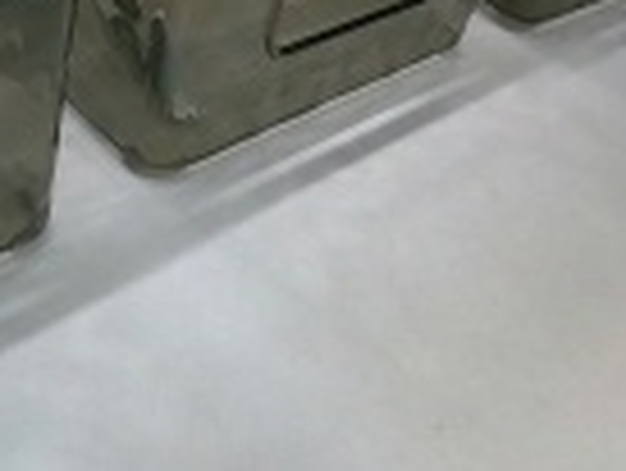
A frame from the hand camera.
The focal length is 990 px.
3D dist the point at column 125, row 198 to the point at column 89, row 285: 1.3 inches
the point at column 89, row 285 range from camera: 9.3 inches
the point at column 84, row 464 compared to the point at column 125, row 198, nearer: the point at column 84, row 464
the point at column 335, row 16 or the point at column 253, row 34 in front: the point at column 253, row 34
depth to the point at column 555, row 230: 11.8 inches
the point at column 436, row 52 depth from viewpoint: 13.6 inches
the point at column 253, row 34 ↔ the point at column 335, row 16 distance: 4.2 inches
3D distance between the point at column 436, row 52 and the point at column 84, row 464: 8.0 inches
